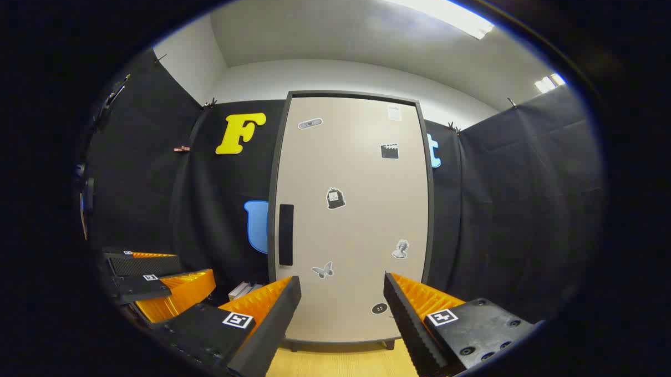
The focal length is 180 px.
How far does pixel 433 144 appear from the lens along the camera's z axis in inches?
40.03

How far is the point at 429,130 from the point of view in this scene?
1046mm

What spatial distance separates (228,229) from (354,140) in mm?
750

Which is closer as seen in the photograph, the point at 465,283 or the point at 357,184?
the point at 357,184

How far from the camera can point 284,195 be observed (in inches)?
14.12

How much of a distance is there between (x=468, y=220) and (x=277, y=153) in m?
1.10

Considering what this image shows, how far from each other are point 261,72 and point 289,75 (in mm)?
249

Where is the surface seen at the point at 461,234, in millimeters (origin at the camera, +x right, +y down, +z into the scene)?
(784, 317, 866)

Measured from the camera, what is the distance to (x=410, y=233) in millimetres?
338

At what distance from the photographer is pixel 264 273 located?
79.1 cm

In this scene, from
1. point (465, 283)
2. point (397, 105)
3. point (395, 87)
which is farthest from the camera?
point (395, 87)

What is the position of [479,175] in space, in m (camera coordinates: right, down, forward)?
(0.886, -0.105, 0.832)

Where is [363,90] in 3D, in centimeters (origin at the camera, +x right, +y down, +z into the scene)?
(20.0, -82.1, 110.7)

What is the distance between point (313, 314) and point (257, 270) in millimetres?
619

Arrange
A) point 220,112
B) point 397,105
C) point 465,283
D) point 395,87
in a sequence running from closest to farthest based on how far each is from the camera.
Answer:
point 397,105 → point 465,283 → point 220,112 → point 395,87

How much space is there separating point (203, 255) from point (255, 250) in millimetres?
306

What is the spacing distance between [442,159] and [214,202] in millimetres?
1367

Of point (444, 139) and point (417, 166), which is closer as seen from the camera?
point (417, 166)

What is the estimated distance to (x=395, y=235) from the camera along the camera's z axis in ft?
1.11

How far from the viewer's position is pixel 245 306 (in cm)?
7.6

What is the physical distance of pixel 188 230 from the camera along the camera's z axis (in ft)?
2.17

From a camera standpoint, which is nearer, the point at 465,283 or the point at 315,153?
the point at 315,153

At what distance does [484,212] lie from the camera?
0.75 m
